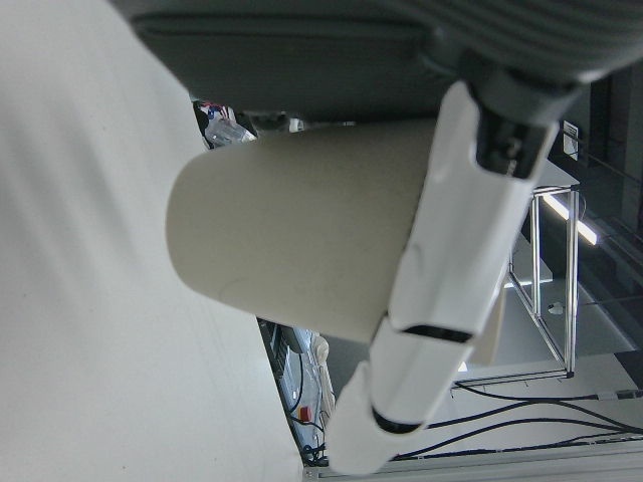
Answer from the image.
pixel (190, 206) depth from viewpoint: 5.1 in
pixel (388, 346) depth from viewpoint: 3.7 in
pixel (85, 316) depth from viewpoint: 10.9 in
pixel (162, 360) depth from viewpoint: 13.9 in
